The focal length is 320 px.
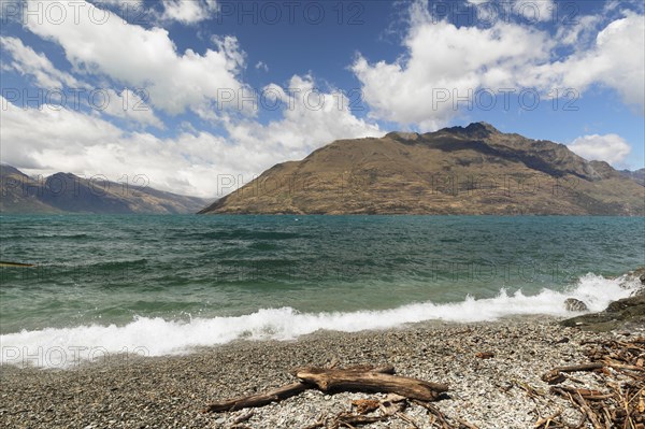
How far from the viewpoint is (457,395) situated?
357 inches

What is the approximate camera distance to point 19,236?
245 feet

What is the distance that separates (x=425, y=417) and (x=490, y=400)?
7.24 ft

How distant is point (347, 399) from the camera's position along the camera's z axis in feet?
29.4

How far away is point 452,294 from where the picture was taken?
2588cm

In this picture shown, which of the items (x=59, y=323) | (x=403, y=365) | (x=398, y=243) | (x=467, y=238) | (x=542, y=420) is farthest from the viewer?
(x=467, y=238)

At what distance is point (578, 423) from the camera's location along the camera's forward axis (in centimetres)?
744

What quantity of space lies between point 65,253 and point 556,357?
197ft

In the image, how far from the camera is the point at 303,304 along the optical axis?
23.0m

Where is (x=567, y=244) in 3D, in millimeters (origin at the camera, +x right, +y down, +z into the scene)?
(49123, 6046, 63906)

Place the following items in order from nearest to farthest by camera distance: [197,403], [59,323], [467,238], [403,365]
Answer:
[197,403] < [403,365] < [59,323] < [467,238]

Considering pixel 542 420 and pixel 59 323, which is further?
pixel 59 323

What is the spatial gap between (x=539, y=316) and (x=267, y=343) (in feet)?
57.7

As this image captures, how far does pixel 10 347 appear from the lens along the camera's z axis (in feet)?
52.5

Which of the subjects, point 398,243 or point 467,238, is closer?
point 398,243

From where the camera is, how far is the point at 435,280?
30.7 meters

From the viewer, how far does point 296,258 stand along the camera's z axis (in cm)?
4366

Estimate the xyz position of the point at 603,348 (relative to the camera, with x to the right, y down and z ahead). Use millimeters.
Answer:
(10340, 4943, 11703)

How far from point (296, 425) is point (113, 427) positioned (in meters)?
5.05

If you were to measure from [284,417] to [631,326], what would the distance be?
1726 cm

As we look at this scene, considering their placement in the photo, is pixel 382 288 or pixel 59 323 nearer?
pixel 59 323

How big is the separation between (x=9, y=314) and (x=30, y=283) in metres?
10.4

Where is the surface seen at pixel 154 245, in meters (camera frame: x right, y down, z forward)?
(-31.33, 5.81, 59.25)
